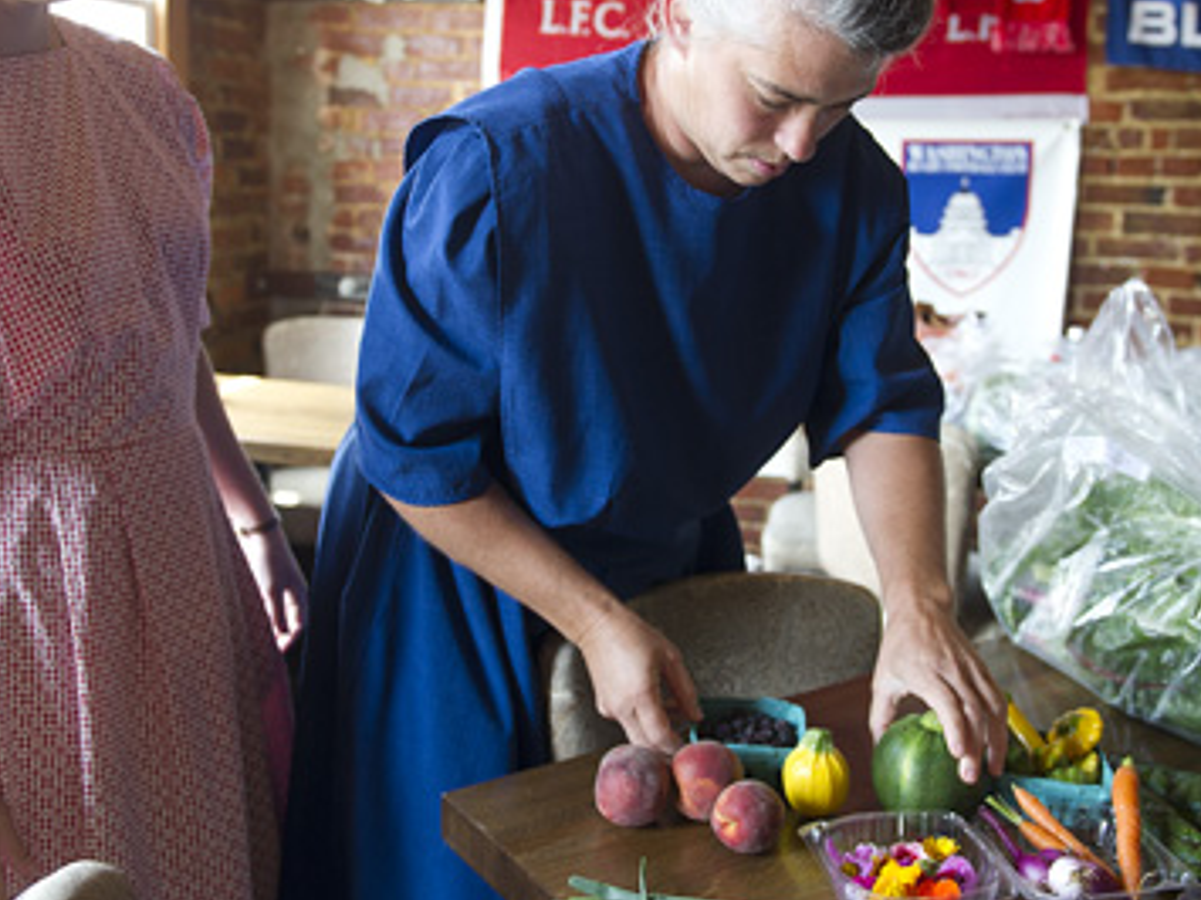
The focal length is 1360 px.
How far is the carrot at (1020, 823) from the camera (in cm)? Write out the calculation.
Endpoints: (990, 796), (1060, 851)
Physical span ≈ 7.5 cm
Apparent span = sqrt((1060 - 990)^2 + (851 - 796)^2) = 89 px
Distance from the camera = focal length * physical span / apparent span = 1360 * 7.5 / 89 = 114.6 cm
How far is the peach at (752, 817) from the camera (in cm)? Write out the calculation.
Endpoints: (747, 778), (747, 856)
Physical span ≈ 6.5 cm
Apparent span = 856 - 778 = 78 px
Distance from the camera = focal length * physical span / apparent span = 1360 * 6.5 / 78 = 113.3 cm
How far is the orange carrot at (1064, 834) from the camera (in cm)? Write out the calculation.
Endpoints: (1012, 784), (1105, 870)
Physical span ≈ 10.6 cm
Apparent span = sqrt((1105 - 1012)^2 + (870 - 784)^2) = 127 px
Distance from the camera = focal length * physical span / apparent span = 1360 * 10.6 / 127 = 113.5 cm
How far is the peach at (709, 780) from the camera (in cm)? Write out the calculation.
Endpoints: (706, 741), (706, 823)
Physical span ≈ 7.1 cm
Apparent span = 823 - 741 = 82 px
Distance from the camera = focal length * physical span / apparent span = 1360 * 7.1 / 82 = 117.8 cm
